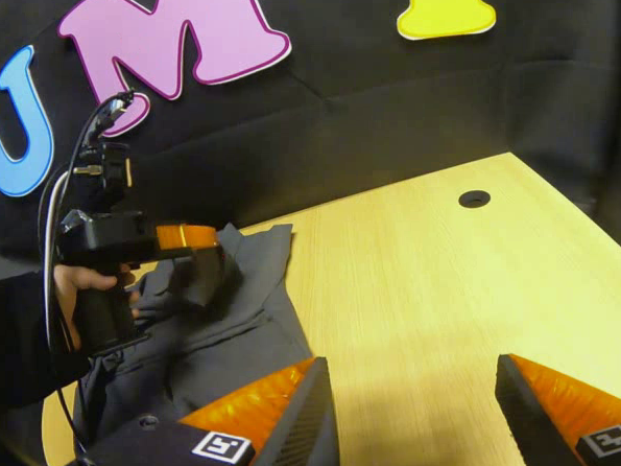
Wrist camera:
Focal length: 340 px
Q: am i right that the table at pixel (448, 285) is further from camera than the shirt at pixel (230, 338)
A: No.
Q: How much depth separates the spot at (356, 39) from the spot at (326, 248) in centimeters? Use a full sentence.
A: Along the optical axis, the spot at (326, 248) is offset behind the spot at (356, 39) by 14.1 cm.
Q: Is the sleeve at pixel (262, 265) out past 85 cm from the camera?
A: No.
Q: Tell me if the spot at (245, 319) is beyond 20 cm from the camera.
A: Yes.
Q: How far does the camera sit from the spot at (604, 212) in centimeters? Use a full sentence.
A: The spot at (604, 212) sits 50.7 cm from the camera.
Q: Give me the depth of the spot at (553, 268). Give it in centimeters. Use a full sentence.
A: The depth of the spot at (553, 268) is 32.7 cm.
Q: Estimate how far from the lens the spot at (539, 347) is. Give it in centimeters. Use a full sentence.
A: From the viewpoint of this photo, the spot at (539, 347) is 26.0 cm away.
Q: In this picture, how far from the camera is the spot at (568, 66) in centimeters? Use a full sentence.
A: The spot at (568, 66) is at a depth of 40.0 cm.
